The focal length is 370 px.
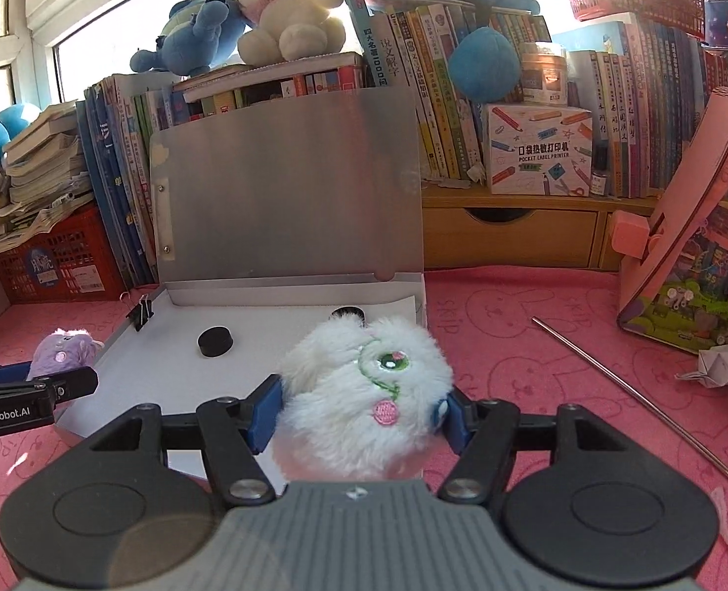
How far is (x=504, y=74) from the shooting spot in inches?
11.74

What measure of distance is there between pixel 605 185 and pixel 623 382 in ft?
0.72

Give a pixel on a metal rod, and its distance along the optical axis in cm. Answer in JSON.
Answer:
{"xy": [629, 390], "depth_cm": 22.7}

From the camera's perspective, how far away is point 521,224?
0.36m

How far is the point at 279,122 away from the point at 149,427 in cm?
34.2

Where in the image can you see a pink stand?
[683,217]

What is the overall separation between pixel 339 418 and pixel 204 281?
0.32 metres

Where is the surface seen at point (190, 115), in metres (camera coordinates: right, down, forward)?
(-0.204, -0.212, 0.361)

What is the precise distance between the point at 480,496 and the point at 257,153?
37.6cm

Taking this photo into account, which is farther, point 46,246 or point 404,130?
point 46,246

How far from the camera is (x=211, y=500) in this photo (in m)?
0.05

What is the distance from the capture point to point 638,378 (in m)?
0.24

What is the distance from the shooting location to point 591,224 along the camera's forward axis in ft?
1.12

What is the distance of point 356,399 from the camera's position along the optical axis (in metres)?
0.11

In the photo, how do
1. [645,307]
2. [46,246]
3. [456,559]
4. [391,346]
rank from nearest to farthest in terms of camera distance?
1. [456,559]
2. [391,346]
3. [645,307]
4. [46,246]

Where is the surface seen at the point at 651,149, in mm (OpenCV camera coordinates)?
(341, -172, 311)

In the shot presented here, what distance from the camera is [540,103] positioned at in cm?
31.0

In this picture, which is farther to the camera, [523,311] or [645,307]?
[523,311]

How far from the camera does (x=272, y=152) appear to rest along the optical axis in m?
0.35

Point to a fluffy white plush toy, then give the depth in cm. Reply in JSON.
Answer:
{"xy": [362, 390], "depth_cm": 11.0}
